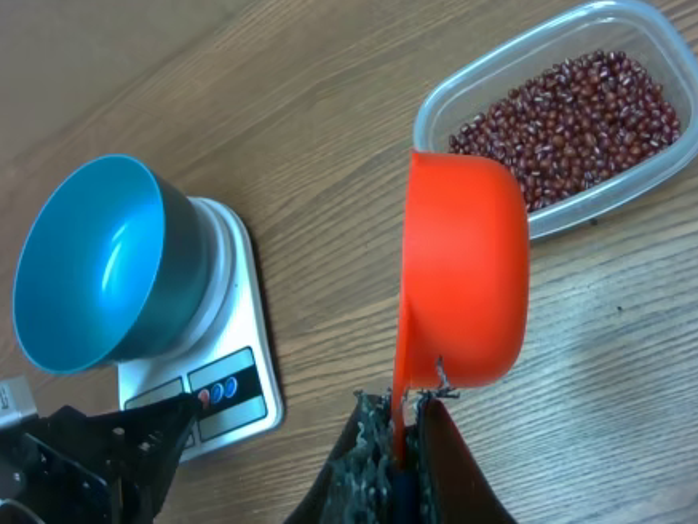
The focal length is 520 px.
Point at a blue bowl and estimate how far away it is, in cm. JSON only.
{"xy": [111, 278], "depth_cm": 45.4}
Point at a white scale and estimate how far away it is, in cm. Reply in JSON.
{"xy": [218, 365], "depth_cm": 40.8}
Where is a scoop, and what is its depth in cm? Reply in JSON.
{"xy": [462, 289], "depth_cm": 9.4}
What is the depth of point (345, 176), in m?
0.435
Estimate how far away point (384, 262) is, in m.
0.395
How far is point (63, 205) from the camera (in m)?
0.427
